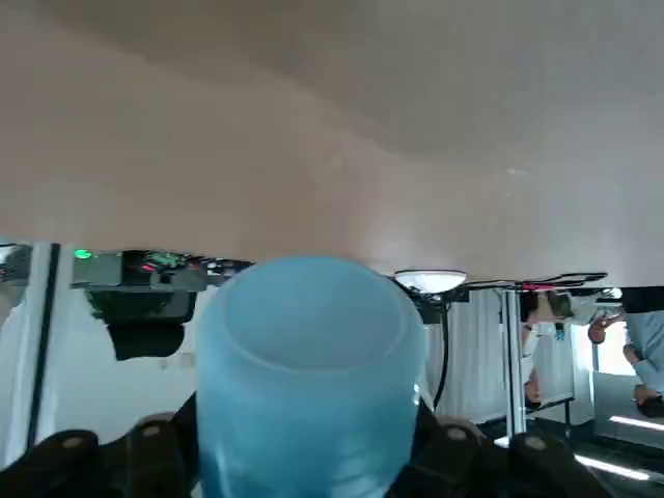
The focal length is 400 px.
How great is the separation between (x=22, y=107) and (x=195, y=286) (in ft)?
1.977

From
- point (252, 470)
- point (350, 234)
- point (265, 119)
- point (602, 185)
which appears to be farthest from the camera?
point (350, 234)

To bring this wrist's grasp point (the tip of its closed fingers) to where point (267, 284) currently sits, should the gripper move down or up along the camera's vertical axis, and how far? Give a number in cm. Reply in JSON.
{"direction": "up", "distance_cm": 4.3}

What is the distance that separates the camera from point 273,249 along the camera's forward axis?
532mm

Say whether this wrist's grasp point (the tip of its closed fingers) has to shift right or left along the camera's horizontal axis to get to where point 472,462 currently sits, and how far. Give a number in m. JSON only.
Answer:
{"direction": "right", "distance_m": 0.040}

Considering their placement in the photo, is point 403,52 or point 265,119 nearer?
point 403,52

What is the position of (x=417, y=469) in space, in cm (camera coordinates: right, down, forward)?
(1.7, 4.4, 8.2)

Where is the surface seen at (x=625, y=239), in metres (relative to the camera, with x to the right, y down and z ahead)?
(0.306, -0.016, 0.419)

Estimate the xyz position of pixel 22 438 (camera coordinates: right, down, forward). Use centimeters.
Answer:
(-35.7, 21.0, 45.8)

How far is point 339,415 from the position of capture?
0.264ft

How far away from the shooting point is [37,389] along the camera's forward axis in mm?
466

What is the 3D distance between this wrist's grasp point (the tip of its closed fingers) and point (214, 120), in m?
0.118

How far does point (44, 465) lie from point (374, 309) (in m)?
0.085

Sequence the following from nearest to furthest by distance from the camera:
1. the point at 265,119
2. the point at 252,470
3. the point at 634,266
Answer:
the point at 252,470 < the point at 265,119 < the point at 634,266

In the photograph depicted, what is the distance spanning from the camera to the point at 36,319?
47.3cm

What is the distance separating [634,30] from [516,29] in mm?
34

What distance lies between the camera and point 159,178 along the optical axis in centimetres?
25.1

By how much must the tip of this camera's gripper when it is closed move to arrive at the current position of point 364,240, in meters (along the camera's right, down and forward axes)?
(0.043, -0.067, 0.295)

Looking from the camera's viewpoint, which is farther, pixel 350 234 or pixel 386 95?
pixel 350 234

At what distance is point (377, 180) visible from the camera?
0.247 meters

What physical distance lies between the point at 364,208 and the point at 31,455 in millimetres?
255

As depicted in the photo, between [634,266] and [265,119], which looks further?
[634,266]

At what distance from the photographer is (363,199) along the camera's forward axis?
292mm

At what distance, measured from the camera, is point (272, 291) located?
0.098 m

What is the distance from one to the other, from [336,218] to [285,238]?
0.385 ft

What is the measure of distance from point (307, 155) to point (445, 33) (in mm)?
105

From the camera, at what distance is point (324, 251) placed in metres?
0.546
